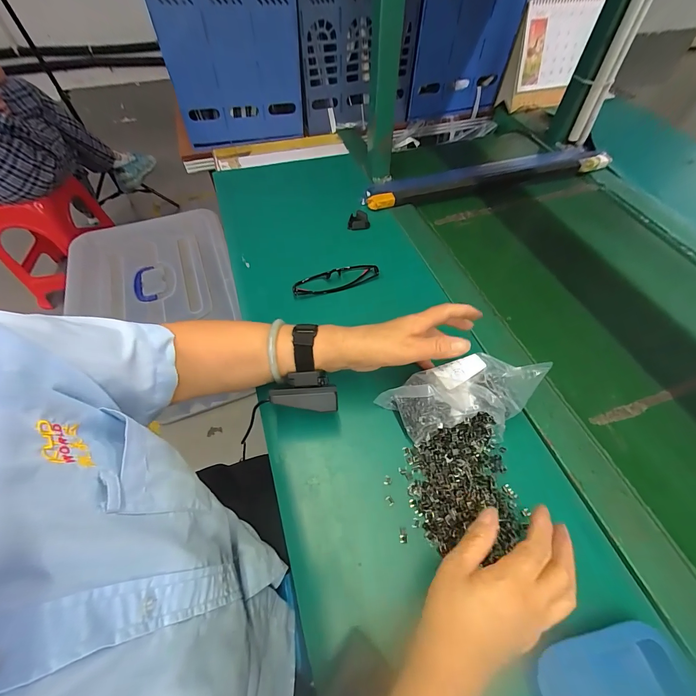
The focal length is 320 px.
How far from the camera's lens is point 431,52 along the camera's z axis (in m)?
0.723

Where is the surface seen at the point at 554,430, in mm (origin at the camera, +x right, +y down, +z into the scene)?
(240, 96, 375)

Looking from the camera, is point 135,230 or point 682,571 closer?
point 682,571

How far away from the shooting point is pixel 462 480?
0.327m

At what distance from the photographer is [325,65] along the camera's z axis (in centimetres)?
69.3

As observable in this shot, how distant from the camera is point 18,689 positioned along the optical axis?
13.0cm

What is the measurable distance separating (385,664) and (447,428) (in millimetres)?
208

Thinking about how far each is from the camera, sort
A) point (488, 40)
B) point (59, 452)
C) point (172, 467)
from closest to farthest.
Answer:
point (59, 452) < point (172, 467) < point (488, 40)

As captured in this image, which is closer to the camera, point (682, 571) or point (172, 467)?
point (172, 467)

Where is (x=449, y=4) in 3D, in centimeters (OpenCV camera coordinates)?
(21.0, -70.8, 66.2)

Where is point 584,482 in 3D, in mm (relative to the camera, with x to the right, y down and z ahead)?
(254, 144, 345)

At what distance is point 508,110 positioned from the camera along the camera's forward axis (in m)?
0.836

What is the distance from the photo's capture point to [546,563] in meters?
0.248

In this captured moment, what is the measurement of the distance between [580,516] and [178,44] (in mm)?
928

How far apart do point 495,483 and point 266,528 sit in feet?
1.030

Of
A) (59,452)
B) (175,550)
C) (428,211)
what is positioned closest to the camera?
(59,452)

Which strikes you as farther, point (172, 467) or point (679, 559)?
point (679, 559)

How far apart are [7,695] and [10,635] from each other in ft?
0.069

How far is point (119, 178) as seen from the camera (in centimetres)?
157.7

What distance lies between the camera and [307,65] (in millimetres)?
672

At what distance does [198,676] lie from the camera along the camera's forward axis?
0.211 metres

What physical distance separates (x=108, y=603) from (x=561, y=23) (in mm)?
1269

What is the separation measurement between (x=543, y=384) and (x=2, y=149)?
5.066ft
